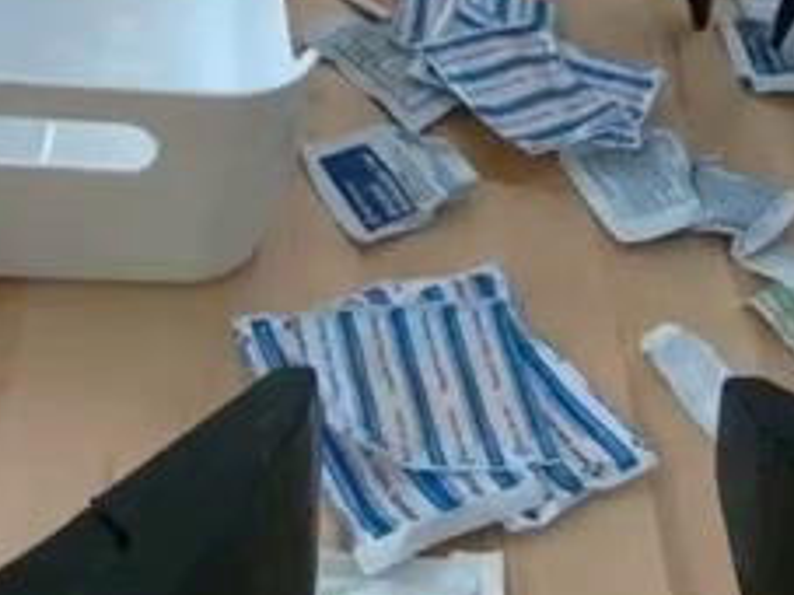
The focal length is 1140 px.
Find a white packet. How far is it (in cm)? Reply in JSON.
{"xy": [386, 173], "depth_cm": 37.8}
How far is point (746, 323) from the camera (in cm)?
36.9
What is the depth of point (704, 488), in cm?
32.1
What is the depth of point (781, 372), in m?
0.358
